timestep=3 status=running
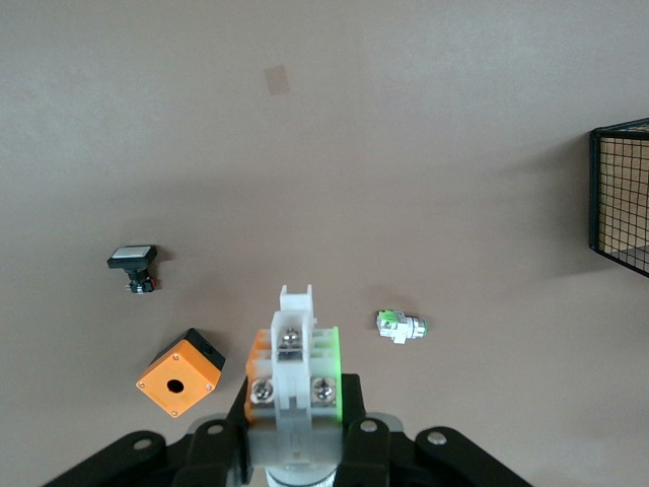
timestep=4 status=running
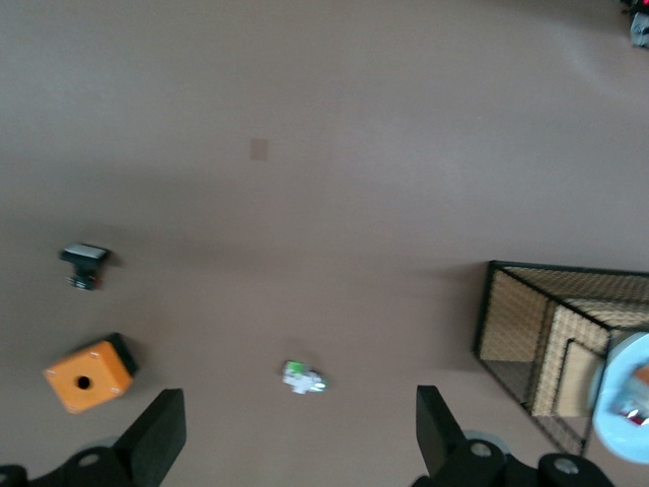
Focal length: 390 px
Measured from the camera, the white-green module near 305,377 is 589 mm away.
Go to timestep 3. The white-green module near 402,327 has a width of 43 mm.
